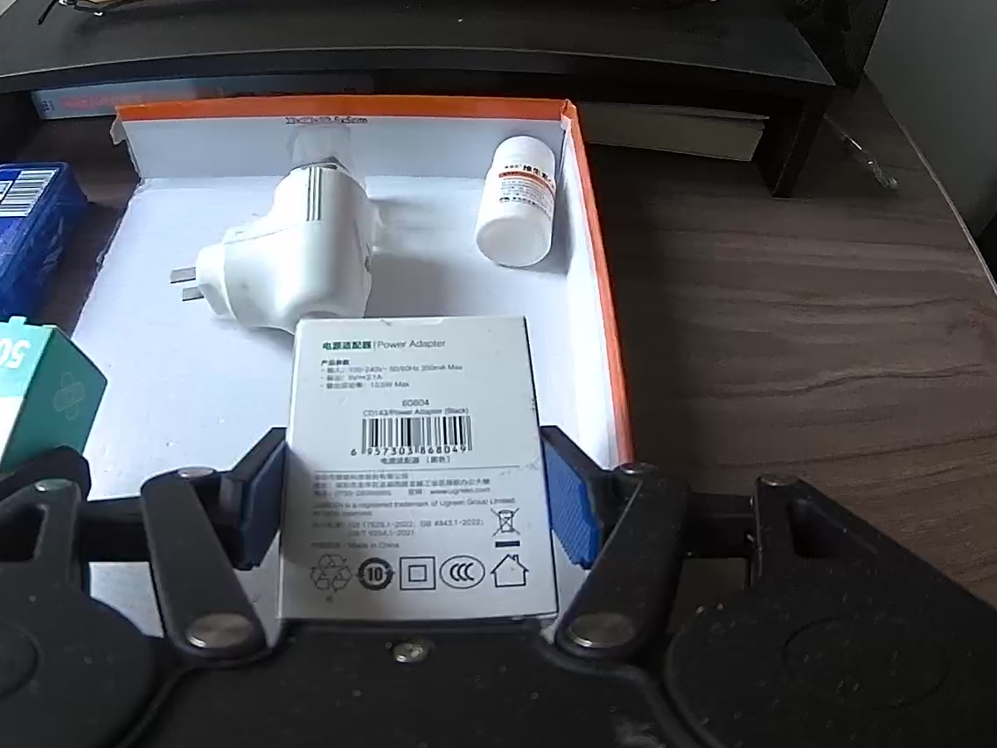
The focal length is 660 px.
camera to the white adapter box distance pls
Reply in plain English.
The white adapter box appears at a camera distance of 124 millimetres.
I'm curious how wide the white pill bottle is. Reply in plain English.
The estimated width of the white pill bottle is 31 millimetres.
